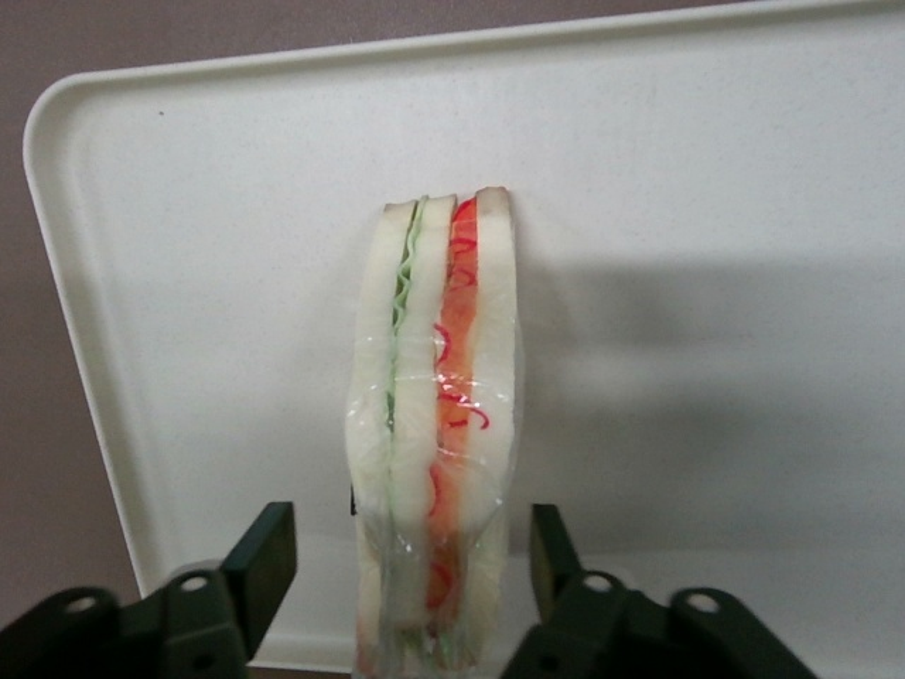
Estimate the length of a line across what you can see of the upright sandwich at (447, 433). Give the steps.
Real size ≈ 4.5 cm
Endpoints: (345, 432), (515, 435)
Apparent size = √((515 - 345)² + (435 - 432)²) = 170 px
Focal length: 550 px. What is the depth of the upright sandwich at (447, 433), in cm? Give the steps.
Depth = focal length × real size / apparent size = 550 × 4.5 / 170 = 14.6 cm
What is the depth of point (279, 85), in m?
0.196
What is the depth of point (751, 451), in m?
0.211
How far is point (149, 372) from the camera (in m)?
0.238
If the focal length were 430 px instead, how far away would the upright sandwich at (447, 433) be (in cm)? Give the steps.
Depth = focal length × real size / apparent size = 430 × 4.5 / 170 = 11.4 cm
